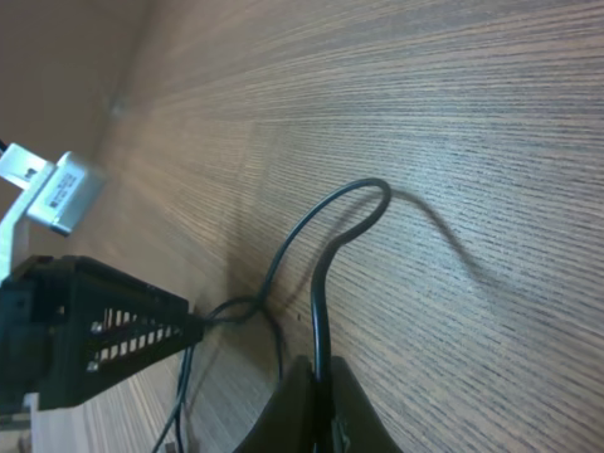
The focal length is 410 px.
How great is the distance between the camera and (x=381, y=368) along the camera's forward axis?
16.0cm

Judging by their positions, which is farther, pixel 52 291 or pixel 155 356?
pixel 155 356

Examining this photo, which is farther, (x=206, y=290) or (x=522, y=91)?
(x=206, y=290)

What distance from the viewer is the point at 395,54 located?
0.655ft

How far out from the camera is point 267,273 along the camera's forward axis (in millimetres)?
239

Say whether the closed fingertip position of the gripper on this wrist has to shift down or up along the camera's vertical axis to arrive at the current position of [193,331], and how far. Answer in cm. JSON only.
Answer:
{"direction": "down", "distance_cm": 3.0}

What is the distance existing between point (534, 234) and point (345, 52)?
0.16 m

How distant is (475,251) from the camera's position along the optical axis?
14.2 centimetres

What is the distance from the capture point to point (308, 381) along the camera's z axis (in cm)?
7.7

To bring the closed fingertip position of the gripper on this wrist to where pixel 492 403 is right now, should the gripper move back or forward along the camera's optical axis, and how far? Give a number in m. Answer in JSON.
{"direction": "forward", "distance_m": 0.030}

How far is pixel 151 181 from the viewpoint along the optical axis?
46.1cm

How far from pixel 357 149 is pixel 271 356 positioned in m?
0.12

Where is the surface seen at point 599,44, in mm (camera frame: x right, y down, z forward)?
(95, -58, 125)

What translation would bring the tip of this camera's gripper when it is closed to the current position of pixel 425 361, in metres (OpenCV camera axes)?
(0.041, 0.015, 0.051)

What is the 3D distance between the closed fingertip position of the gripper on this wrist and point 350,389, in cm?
2.3

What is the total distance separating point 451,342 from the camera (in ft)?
0.46

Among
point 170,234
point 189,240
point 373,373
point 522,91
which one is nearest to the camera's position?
point 522,91

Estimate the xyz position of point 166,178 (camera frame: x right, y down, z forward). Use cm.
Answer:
(-13.8, -5.0, 42.6)

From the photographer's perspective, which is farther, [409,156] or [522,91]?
[409,156]

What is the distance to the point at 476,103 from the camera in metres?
0.16

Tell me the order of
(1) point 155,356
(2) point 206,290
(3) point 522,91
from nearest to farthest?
(3) point 522,91 → (1) point 155,356 → (2) point 206,290

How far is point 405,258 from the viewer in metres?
0.16

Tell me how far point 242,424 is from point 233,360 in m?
0.04

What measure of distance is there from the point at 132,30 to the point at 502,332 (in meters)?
0.86

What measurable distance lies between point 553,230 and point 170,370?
0.908ft

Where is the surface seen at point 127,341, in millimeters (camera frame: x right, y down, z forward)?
(-102, 68, 244)

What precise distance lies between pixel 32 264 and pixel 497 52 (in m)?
0.25
